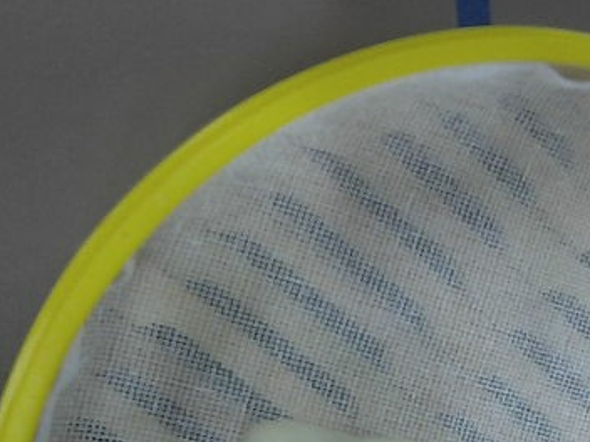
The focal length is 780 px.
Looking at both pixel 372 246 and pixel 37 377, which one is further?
pixel 372 246

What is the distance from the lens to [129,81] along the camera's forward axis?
19.9 cm

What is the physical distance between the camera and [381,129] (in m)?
0.188

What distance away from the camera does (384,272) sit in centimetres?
19.1

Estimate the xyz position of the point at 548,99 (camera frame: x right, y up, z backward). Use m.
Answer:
(0.061, 0.030, -0.185)

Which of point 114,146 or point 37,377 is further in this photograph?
point 114,146

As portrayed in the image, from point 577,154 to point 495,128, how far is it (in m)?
0.023

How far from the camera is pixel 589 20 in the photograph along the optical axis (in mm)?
218

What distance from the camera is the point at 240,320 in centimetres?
18.6

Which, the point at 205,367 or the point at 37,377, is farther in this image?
the point at 205,367

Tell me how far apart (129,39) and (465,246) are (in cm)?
9.7

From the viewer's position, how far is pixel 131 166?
200 mm

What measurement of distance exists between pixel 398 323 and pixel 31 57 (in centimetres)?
10.9

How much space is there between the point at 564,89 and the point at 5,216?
13.7 centimetres

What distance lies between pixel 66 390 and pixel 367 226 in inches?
3.13

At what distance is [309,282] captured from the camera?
188 mm

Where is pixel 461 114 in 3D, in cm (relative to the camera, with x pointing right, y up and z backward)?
(4.1, 2.6, -18.8)

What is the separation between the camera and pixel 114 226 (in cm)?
14.1

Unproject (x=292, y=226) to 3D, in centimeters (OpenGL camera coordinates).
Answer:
(0.0, -0.1, -18.7)

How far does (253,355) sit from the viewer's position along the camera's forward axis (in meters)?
0.187

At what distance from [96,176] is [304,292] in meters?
0.059
